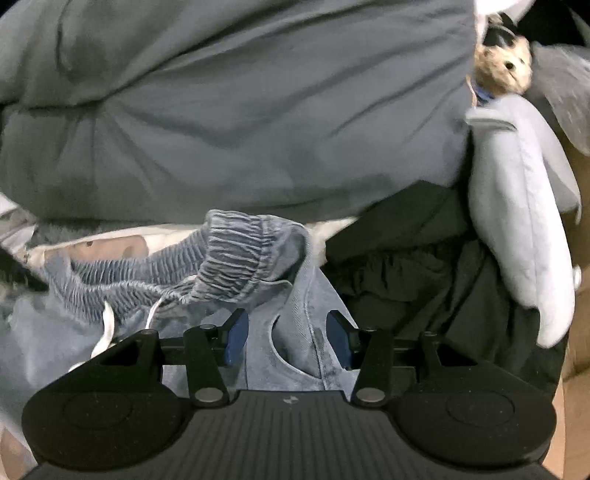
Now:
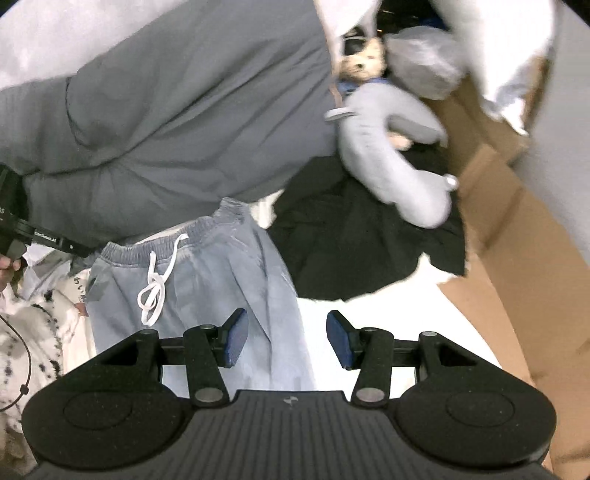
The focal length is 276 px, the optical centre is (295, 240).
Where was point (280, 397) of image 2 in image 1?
on the gripper
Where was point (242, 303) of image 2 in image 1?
hidden
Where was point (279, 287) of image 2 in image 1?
hidden
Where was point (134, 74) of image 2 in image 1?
out of view
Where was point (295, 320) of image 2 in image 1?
out of view
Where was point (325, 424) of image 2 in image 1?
on the gripper
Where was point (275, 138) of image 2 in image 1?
[362, 127]
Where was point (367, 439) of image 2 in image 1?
on the gripper
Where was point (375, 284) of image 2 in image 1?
hidden
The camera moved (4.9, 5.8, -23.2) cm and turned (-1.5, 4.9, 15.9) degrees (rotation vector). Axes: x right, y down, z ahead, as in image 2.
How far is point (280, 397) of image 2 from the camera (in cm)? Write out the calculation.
Same point in image 1: it moves with the camera, so can't triangulate
Depth ~ 5.4 cm
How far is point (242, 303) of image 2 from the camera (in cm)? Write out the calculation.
Same point in image 1: hidden, so can't triangulate
Depth ~ 40.4 cm
